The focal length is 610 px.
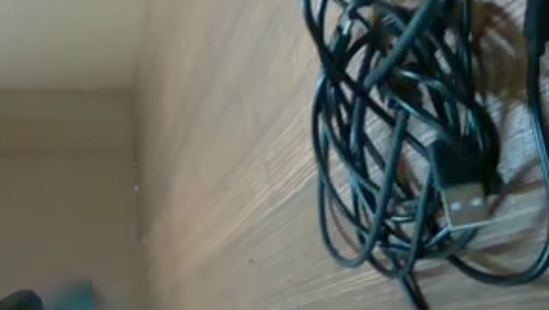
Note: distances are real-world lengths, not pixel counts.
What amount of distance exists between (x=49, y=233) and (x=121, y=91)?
0.858ft

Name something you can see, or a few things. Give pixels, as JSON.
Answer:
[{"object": "cables", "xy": [410, 120]}]

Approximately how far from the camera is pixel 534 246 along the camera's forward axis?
187 mm

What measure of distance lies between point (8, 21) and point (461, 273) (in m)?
0.790

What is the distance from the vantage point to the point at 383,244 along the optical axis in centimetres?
26.6

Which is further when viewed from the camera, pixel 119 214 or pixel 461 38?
pixel 119 214

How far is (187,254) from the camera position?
2.285ft

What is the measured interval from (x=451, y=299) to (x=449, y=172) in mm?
57

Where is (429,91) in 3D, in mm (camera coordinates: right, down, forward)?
(54, -22, 210)

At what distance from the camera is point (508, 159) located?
195 millimetres

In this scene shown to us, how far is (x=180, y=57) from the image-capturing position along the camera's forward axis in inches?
26.94

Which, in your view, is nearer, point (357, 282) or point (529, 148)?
point (529, 148)

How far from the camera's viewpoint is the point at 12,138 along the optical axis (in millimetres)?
1036

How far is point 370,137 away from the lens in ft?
0.910

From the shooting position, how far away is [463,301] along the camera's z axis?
22.5 cm

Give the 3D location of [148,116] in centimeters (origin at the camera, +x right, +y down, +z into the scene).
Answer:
(-18.5, -5.9, 92.8)

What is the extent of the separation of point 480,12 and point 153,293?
2.669ft

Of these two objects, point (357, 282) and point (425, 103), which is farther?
point (357, 282)
